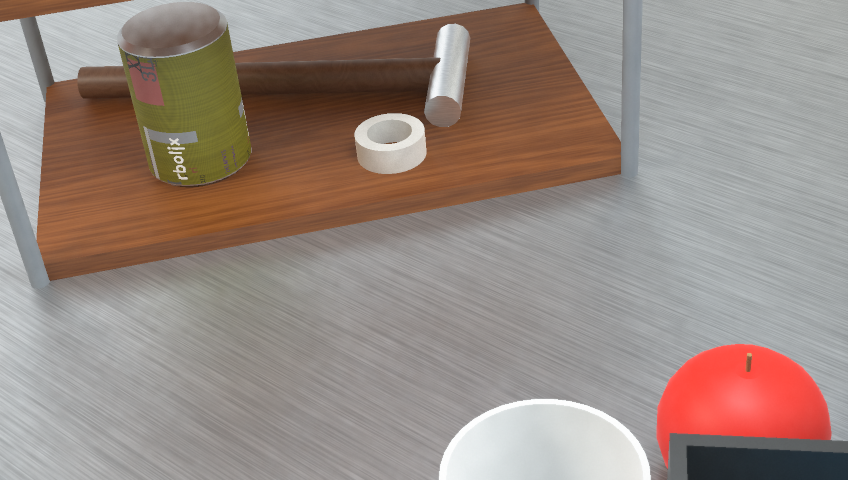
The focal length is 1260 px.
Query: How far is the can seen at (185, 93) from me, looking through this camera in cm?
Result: ~84 centimeters
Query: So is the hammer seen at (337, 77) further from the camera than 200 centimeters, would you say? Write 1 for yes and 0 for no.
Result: 0
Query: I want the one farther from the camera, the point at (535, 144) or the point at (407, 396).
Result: the point at (535, 144)
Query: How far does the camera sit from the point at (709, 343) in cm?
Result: ~74 centimeters
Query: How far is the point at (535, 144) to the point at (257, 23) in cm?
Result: ~34 centimeters
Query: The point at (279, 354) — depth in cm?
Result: ~76 centimeters
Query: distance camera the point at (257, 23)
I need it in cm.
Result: ~111 centimeters
